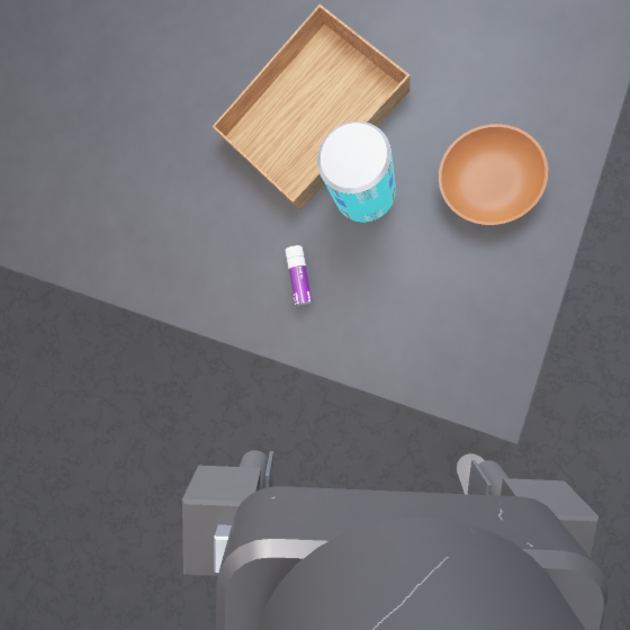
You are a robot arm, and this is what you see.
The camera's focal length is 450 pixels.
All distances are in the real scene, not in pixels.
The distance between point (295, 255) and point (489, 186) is 239 mm.
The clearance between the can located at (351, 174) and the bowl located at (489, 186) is 49 mm.
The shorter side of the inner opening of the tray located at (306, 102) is 145 mm.
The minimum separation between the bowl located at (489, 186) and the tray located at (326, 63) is 90 mm.
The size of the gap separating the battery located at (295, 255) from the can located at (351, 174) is 64 mm.
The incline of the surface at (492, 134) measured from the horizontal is 50°.
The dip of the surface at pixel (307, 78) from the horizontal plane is 0°.
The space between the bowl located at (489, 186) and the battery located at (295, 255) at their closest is 174 mm.
